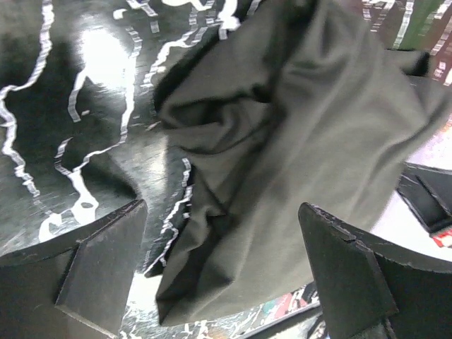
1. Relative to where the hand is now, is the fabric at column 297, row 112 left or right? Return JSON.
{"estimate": "right"}
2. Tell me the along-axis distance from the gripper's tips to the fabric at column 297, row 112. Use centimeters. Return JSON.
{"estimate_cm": 2.5}
